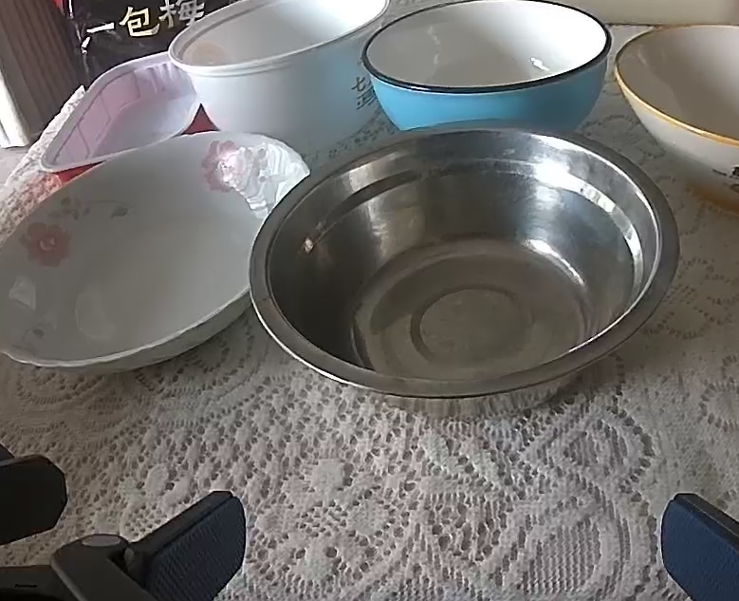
> Point to the stainless steel bowl, then give the depth in cm. If something is missing from the image, reply "can't see it".
(465,262), 34.8cm
> Depth estimate for the spot at pixel (33,40), please. (in cm)
approximately 152.9cm
> So how far away from us is the spot at pixel (141,510) in this picture (cm)?
approximately 27.3cm
> Where in the image do you see a flowered shallow bowl, and how far from the camera (in cm)? If something is missing from the image, reply "can't see it".
(128,253), 40.4cm
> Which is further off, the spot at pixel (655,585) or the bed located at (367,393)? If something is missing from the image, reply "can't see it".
can't see it
